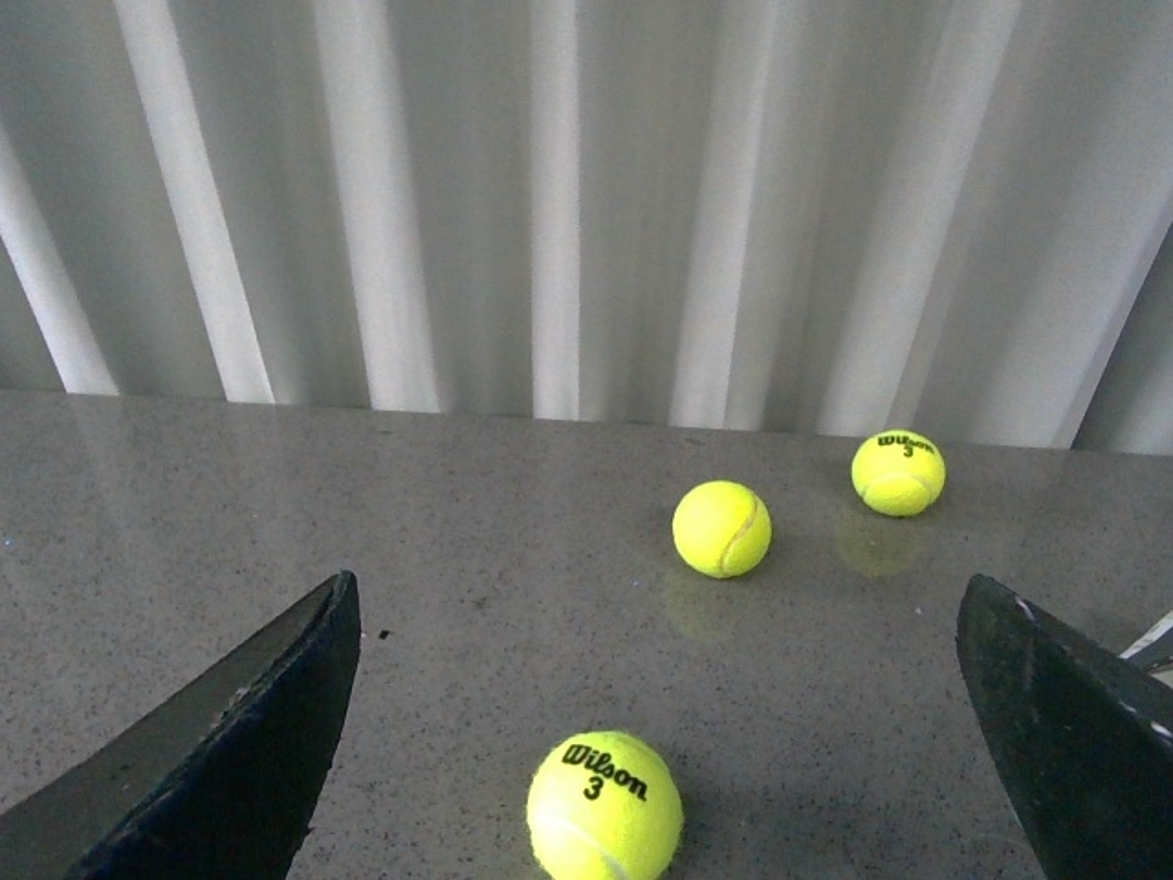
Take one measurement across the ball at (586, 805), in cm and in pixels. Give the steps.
Physical size ≈ 6.5 cm
Opposite edges: (528, 805), (680, 805)
Apparent size = 680 - 528 = 152 px
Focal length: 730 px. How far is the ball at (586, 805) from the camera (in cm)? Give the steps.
Distance = focal length × physical size / apparent size = 730 × 6.5 / 152 = 31.2 cm
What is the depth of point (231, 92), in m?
0.561
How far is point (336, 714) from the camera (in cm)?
9.2
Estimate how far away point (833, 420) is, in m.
0.688
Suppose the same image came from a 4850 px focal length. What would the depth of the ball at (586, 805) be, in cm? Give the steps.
Distance = focal length × physical size / apparent size = 4850 × 6.5 / 152 = 207.4 cm
